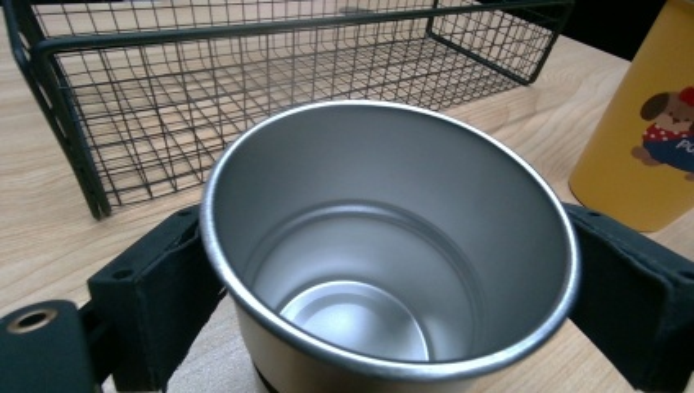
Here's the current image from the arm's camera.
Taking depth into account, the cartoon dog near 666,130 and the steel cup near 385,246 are 15 centimeters apart.
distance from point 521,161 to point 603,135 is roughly 15 centimeters
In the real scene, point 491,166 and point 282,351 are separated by 8 centimeters, point to point.
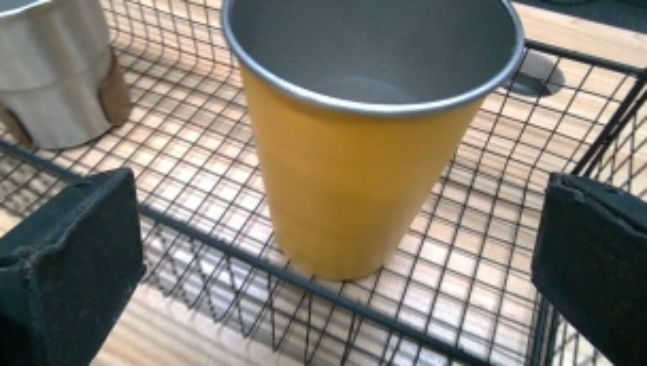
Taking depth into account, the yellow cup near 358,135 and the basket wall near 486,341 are 12 centimeters apart.
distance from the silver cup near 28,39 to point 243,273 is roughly 14 centimeters
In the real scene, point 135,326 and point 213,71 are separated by 17 centimeters, point to point.
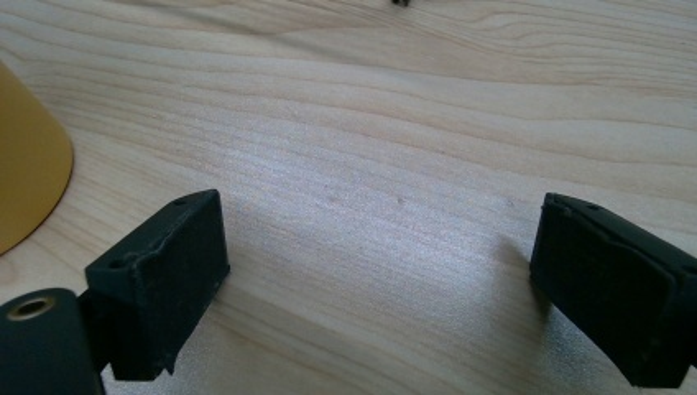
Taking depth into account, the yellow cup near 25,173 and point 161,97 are 5 centimeters apart.
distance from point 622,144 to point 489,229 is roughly 6 centimeters
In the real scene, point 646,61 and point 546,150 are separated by 6 centimeters, point to point.
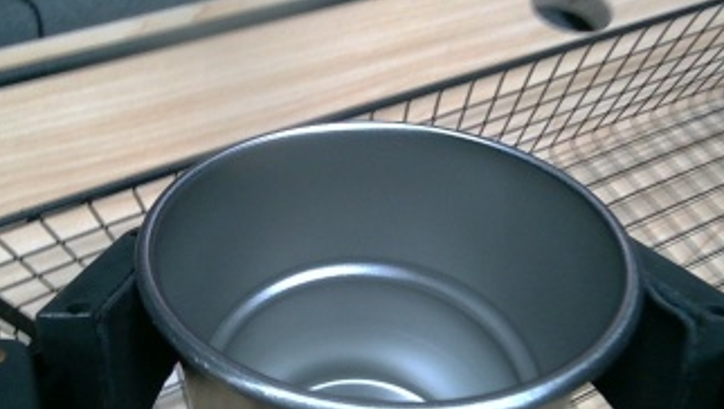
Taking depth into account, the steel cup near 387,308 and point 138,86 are 21 centimeters apart.
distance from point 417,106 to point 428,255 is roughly 16 centimeters
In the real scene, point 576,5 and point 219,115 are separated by 24 centimeters, point to point.
